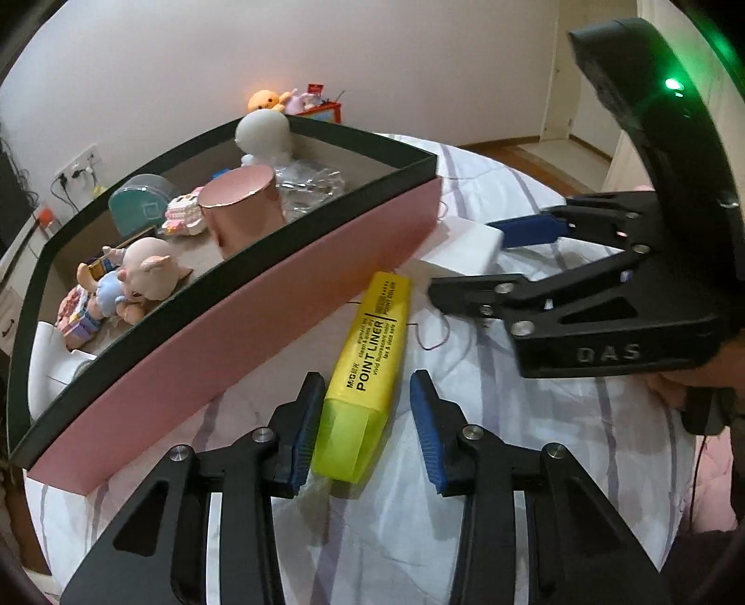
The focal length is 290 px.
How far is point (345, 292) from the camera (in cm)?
14.2
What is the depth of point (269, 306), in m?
0.111
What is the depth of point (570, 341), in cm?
6.7
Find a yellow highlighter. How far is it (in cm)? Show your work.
Pixel: (366, 373)
Edge pixels: (334, 369), (394, 383)
Apparent size = sqrt((394 - 334)^2 + (383 - 369)^2) = 62 px
Actual size: about 2.4 cm
Distance = focal length * actual size / apparent size = 290 * 2.4 / 62 = 11.2 cm
